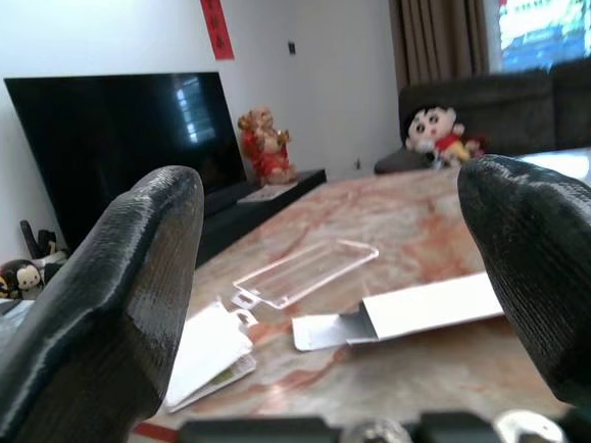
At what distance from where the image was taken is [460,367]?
1.034 feet

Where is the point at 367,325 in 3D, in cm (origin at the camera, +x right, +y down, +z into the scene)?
(6.2, 9.0, 35.9)

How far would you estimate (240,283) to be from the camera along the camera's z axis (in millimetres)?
571

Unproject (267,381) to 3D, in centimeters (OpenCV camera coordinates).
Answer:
(-2.4, 13.6, 35.2)

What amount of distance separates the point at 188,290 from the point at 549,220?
2.65 inches

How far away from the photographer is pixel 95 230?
0.066 meters

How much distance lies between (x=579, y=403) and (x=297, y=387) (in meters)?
0.293

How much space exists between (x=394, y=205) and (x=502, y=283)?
707 mm

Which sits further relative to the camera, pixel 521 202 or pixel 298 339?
pixel 298 339

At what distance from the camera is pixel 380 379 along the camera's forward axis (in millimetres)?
324

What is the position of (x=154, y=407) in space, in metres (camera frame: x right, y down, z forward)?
(-0.024, 0.032, 0.071)

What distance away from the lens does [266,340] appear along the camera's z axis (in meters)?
0.411

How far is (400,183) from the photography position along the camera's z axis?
92.7cm

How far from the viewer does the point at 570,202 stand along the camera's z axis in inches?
2.59

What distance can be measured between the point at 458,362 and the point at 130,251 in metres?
0.318

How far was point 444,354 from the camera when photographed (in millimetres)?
334

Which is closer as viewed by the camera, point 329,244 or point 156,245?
point 156,245

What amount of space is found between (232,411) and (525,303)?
29.9 centimetres

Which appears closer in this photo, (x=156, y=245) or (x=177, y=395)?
(x=156, y=245)

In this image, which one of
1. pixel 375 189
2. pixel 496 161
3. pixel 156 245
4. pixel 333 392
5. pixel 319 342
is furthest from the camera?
pixel 375 189

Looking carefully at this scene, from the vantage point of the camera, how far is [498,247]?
0.269ft

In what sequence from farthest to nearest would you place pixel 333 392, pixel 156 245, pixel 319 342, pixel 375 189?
pixel 375 189, pixel 319 342, pixel 333 392, pixel 156 245

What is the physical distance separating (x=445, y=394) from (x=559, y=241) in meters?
0.267
